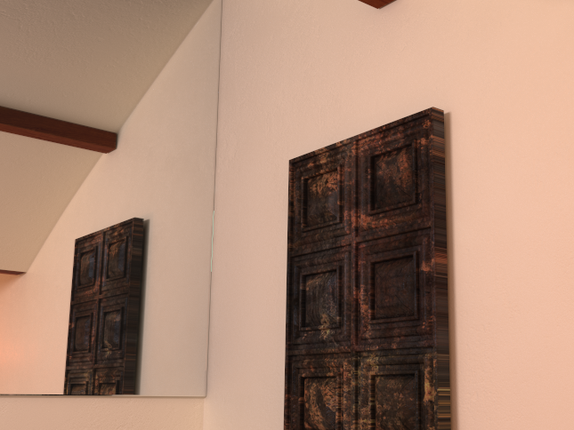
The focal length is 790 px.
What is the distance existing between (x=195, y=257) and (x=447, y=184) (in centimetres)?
119

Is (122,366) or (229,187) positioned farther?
(229,187)

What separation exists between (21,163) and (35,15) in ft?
1.78

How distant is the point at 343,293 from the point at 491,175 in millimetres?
575

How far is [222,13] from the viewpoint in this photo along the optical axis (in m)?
3.35

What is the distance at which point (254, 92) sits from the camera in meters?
3.02

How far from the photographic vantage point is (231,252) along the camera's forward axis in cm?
293

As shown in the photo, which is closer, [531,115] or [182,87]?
[531,115]

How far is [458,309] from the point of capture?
6.58ft

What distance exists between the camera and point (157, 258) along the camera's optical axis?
2.89 m

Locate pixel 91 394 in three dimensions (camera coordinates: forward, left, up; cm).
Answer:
(265, 65, -60)

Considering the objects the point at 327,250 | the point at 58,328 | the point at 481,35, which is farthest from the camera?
the point at 58,328

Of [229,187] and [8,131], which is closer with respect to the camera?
[8,131]

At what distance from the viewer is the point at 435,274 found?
2.01 meters

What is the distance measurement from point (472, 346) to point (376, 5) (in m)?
1.14

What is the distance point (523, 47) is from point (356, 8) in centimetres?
76

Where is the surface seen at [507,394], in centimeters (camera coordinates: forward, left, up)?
(184, -53, -43)

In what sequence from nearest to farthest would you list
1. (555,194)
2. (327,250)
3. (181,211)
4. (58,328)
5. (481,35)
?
(555,194) < (481,35) < (327,250) < (58,328) < (181,211)

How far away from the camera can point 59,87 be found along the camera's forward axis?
111 inches

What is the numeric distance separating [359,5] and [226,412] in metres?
1.47

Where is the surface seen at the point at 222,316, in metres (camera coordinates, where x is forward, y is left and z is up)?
(2.91, 0.24, -0.38)

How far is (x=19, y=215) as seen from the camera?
263cm

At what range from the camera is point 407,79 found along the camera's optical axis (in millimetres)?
2342
